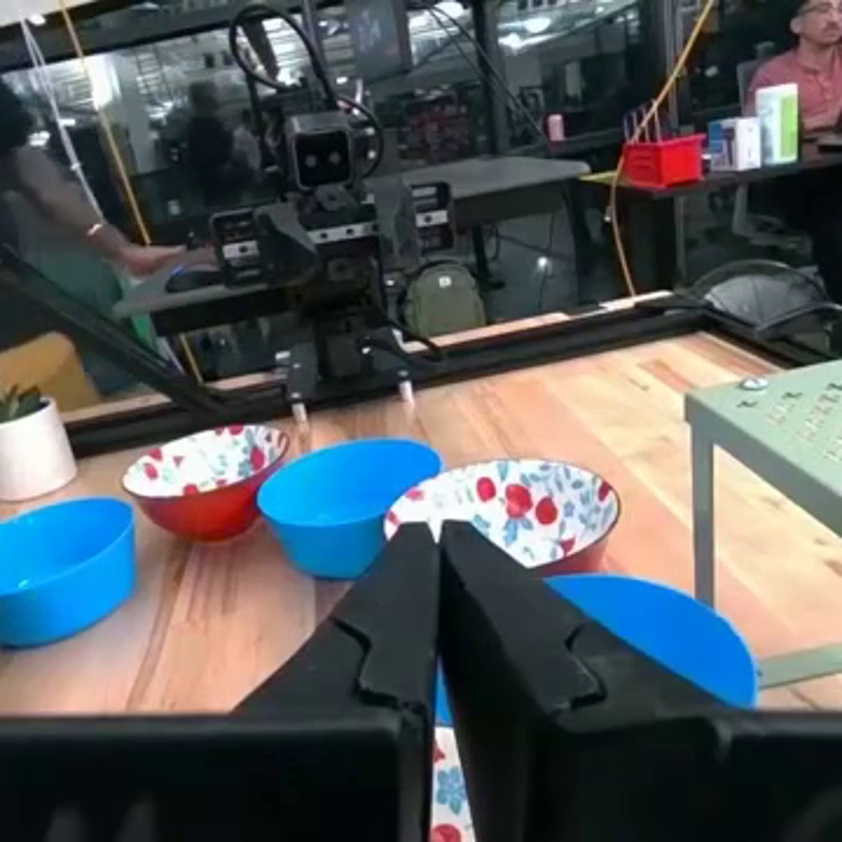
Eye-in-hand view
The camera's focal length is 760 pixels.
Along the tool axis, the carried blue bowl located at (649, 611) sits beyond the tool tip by 17.4 centimetres.
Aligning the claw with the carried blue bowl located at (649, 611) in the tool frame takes 10.9 centimetres right and 13.0 centimetres down.
